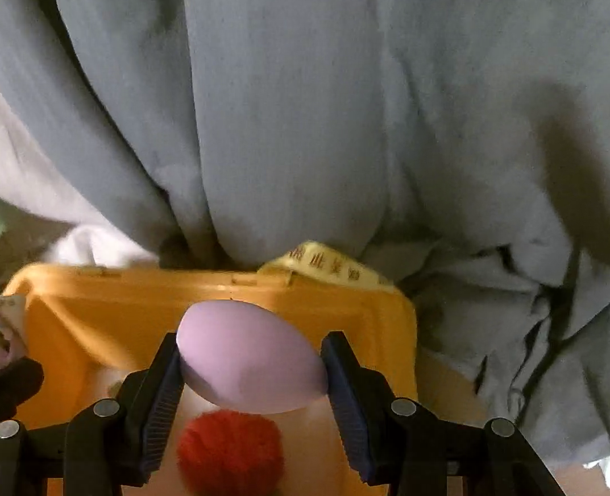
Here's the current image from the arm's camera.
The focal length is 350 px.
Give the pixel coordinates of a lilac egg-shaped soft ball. (248, 366)
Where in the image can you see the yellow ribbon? (328, 266)
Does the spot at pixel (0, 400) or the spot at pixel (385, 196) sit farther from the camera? the spot at pixel (385, 196)
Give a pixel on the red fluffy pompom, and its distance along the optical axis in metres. (229, 457), 0.197 meters
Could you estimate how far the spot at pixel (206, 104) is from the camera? 0.189 meters
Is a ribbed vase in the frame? no
